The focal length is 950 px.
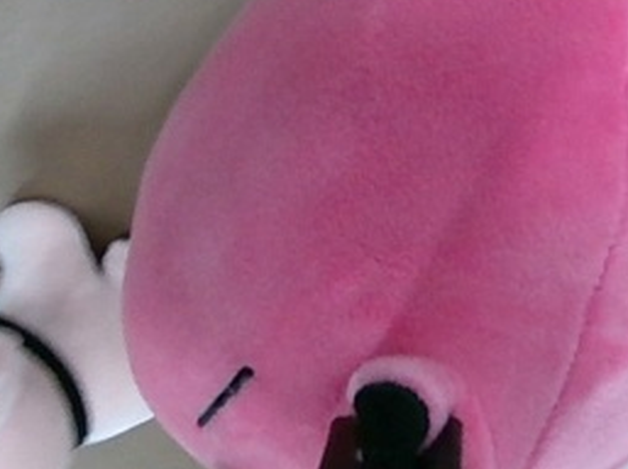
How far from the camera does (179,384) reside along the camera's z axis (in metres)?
0.180

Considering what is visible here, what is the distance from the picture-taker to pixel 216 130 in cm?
18.9

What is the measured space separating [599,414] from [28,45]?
34.6 cm

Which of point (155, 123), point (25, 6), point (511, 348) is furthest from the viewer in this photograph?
point (155, 123)

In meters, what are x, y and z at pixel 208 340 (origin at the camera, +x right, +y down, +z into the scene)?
(-0.018, 0.019, 0.177)

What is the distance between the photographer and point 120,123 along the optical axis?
1.484 feet

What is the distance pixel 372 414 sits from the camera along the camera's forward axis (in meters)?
0.145

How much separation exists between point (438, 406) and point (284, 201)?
0.163ft

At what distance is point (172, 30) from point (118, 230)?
0.383 ft

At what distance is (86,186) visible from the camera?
47.8 centimetres

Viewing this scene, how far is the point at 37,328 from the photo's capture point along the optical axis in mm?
438

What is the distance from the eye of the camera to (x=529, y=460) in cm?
15.4

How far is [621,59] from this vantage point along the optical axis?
0.167 metres

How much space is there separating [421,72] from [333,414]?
6.1cm

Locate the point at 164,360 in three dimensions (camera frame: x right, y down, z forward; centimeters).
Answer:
(-2.7, 2.3, 18.4)

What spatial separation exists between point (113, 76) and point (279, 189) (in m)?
0.282

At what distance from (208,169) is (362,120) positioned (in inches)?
1.35

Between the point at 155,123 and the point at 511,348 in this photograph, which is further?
the point at 155,123

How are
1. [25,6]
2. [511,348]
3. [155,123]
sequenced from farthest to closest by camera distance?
[155,123]
[25,6]
[511,348]

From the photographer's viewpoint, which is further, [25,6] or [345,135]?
[25,6]

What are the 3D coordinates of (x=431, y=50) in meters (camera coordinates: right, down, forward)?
(0.021, -0.033, 0.169)

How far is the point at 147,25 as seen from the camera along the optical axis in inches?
16.52

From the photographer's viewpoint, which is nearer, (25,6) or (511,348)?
(511,348)
